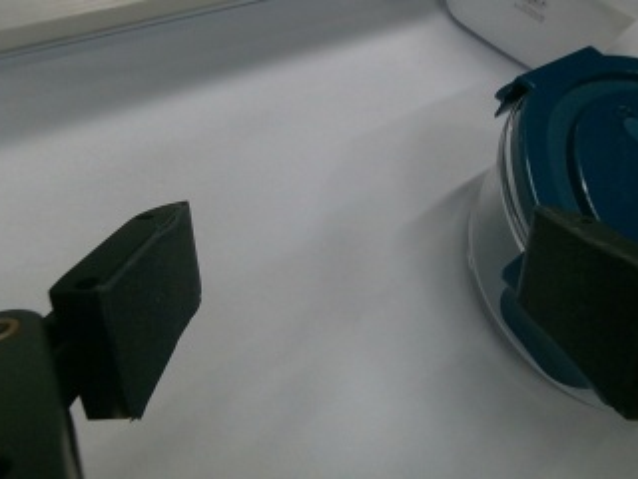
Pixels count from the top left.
Which is at less depth: the point at x=62, y=374 or the point at x=190, y=166? The point at x=62, y=374.
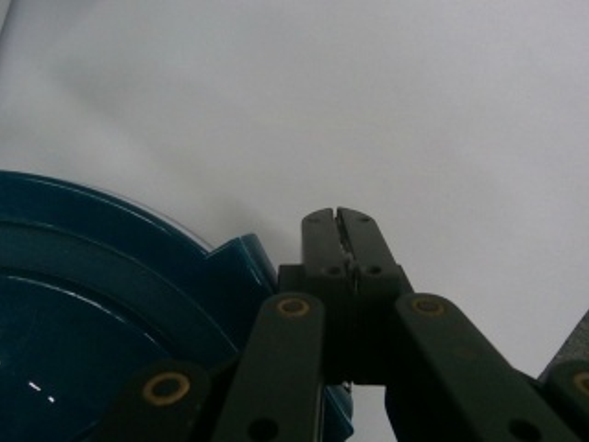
Which is at less depth: the point at x=72, y=113 or the point at x=413, y=360? The point at x=413, y=360.
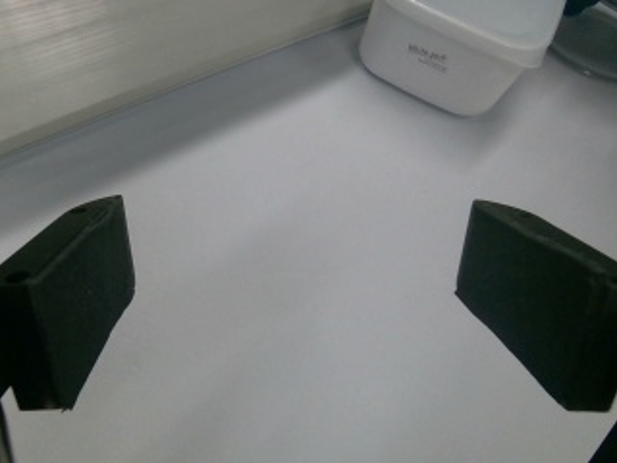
Which is at less depth: the point at x=270, y=226 or the point at x=384, y=112? The point at x=270, y=226.
